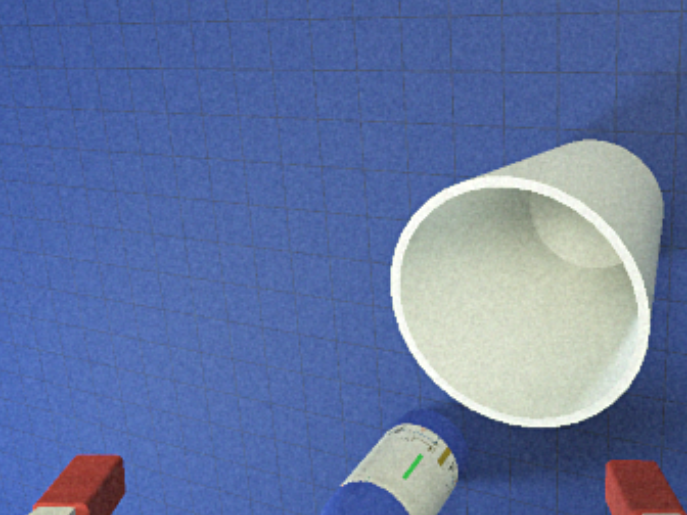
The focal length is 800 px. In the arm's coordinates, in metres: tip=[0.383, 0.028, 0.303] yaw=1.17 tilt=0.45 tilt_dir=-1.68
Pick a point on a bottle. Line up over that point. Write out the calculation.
Bottle: pixel (391, 497)
Spot straight below the gripper: (602, 190)
Gap right in the picture ≈ -0.067 m
Gap up in the picture ≈ -0.132 m
Picture right, in the arm's axes = (cos(yaw), sin(yaw)) = (cos(1.17), sin(1.17)) = (0.390, 0.921)
Picture up, in the arm's axes = (-sin(yaw), cos(yaw)) = (-0.921, 0.390)
Move = gap right × picture right + gap up × picture up = -0.067 × (0.390, 0.921) + (-0.132) × (-0.921, 0.390) = (0.095, -0.113) m
Goal = tip + move = (0.383, 0.028) + (0.095, -0.113) = (0.478, -0.085) m
Distance to move = √(0.095² + (-0.113)²) = 0.148 m
Already lined up (within 0.02 m)? 0.148 ≥ 0.02, so no
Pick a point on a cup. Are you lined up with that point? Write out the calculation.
Cup: pixel (534, 283)
Spot straight below the gripper: (602, 190)
Gap right in the picture ≈ -0.019 m
Gap up in the picture ≈ -0.034 m
Picture right, in the arm's axes = (cos(yaw), sin(yaw)) = (cos(1.17), sin(1.17)) = (0.390, 0.921)
Picture up, in the arm's axes = (-sin(yaw), cos(yaw)) = (-0.921, 0.390)
Move = gap right × picture right + gap up × picture up = -0.019 × (0.390, 0.921) + (-0.034) × (-0.921, 0.390) = (0.024, -0.031) m
Goal = tip + move = (0.383, 0.028) + (0.024, -0.031) = (0.407, -0.003) m
Distance to move = √(0.024² + (-0.031)²) = 0.039 m
Lined up (within 0.02 m)? 0.039 ≥ 0.02, so no
